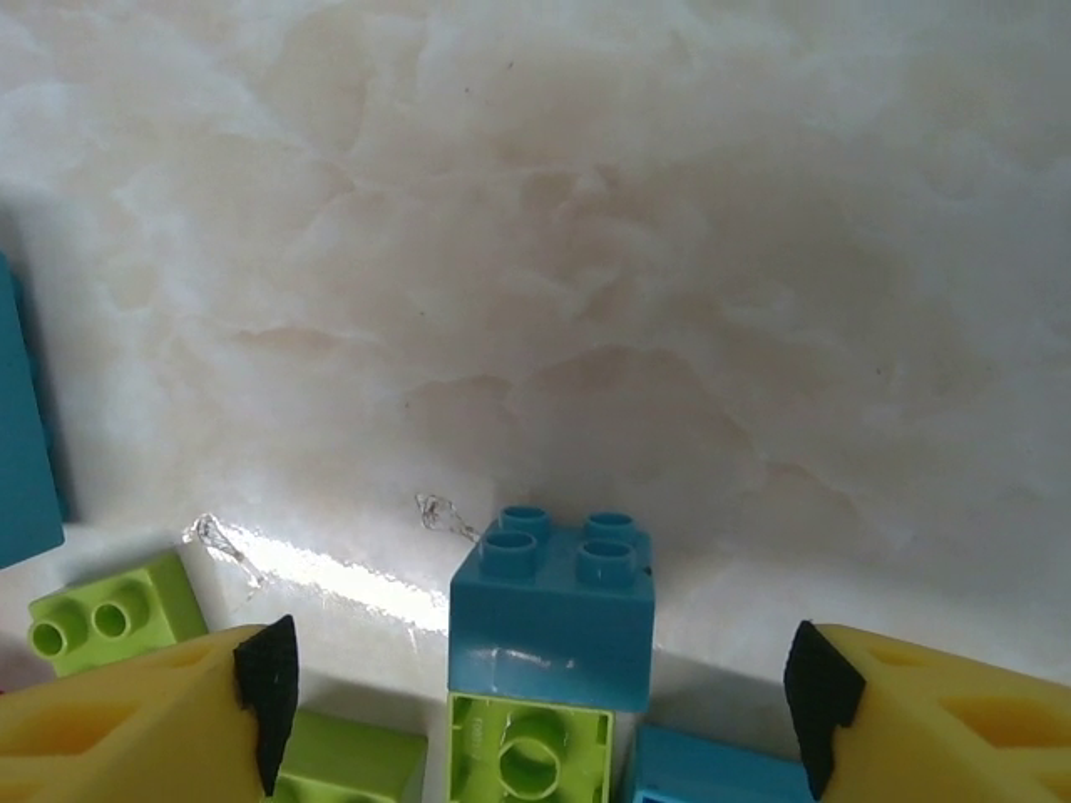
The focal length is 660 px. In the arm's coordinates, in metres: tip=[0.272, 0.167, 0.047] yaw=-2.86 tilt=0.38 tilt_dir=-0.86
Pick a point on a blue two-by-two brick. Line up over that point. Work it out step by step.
Blue two-by-two brick: pixel (553, 611)
Spot straight below the gripper: (548, 631)
Offset right in the picture: about 0.001 m
Offset up in the picture: about 0.003 m
Picture right, in the arm's axes = (cos(yaw), sin(yaw)) = (cos(-2.86), sin(-2.86)) = (-0.961, -0.278)
Picture up, in the arm's axes = (-sin(yaw), cos(yaw)) = (0.278, -0.961)
Move = offset right * picture right + offset up * picture up = 0.001 * (-0.961, -0.278) + 0.003 * (0.278, -0.961) = (0.000, -0.003) m
Goal = tip + move = (0.272, 0.167) + (0.000, -0.003) = (0.272, 0.164) m
Length of the move = sqrt(0.000^2 + (-0.003)^2) = 0.003 m
Lined up before moving (within 0.02 m)? 0.003 < 0.02, so yes
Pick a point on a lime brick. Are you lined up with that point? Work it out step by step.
Lime brick: pixel (527, 755)
Spot straight below the gripper: (548, 631)
Offset right in the picture: about -0.008 m
Offset up in the picture: about -0.039 m
Picture right, in the arm's axes = (cos(yaw), sin(yaw)) = (cos(-2.86), sin(-2.86)) = (-0.961, -0.278)
Picture up, in the arm's axes = (-sin(yaw), cos(yaw)) = (0.278, -0.961)
Move = offset right * picture right + offset up * picture up = -0.008 * (-0.961, -0.278) + (-0.039) * (0.278, -0.961) = (-0.003, 0.040) m
Goal = tip + move = (0.272, 0.167) + (-0.003, 0.040) = (0.269, 0.207) m
Length of the move = sqrt((-0.003)^2 + 0.040^2) = 0.040 m
Lined up (within 0.02 m)? 0.040 >= 0.02, so no
